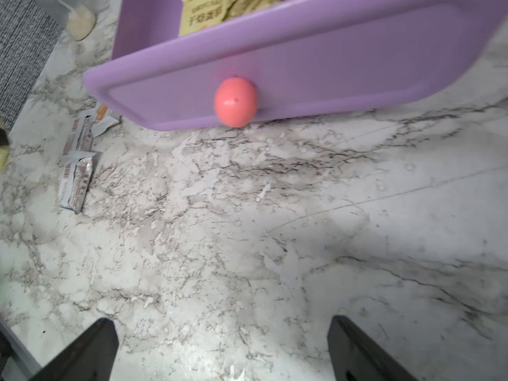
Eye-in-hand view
The pink round knob near 236,98 stays where it is. Does the purple drawer near 325,56 need to be moved left or right to reach it? Left.
Would a person carrying the yellow packet near 203,13 over to the purple drawer near 325,56 have to move it toward the right or the left side of the photo? Right.
Starting from the yellow packet near 203,13, which way in the image do you go to reach the pink round knob near 236,98: up or down? Down.
Is the pink round knob near 236,98 wider than 0.46 in in width? (yes/no) Yes.
hey, quick one: if someone slid the purple drawer near 325,56 over to the yellow packet near 203,13, would it be getting closer to the camera or farther from it? Farther.
